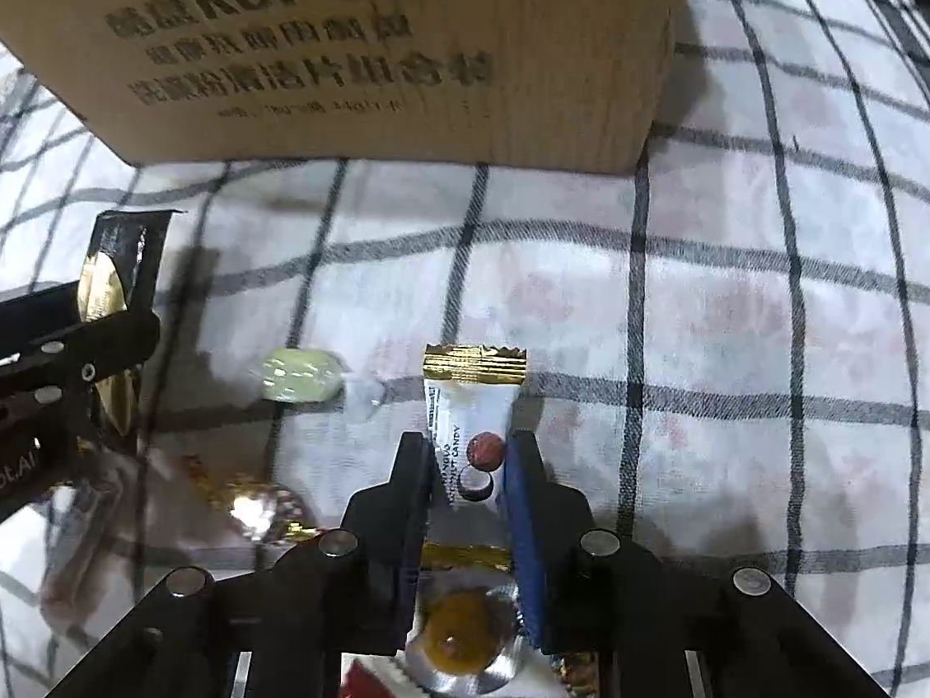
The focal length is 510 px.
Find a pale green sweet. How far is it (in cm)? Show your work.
Position in the image: (296, 376)
Endpoints: (302, 349), (302, 402)
Apparent size = 402 - 349 = 53 px
Real size: about 1.7 cm
Distance = focal length * real size / apparent size = 510 * 1.7 / 53 = 16.4 cm
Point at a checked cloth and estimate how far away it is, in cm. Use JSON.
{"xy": [777, 334], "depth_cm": 15.3}
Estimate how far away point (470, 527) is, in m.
0.144
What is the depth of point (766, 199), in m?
0.168
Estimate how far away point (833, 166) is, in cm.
16.9
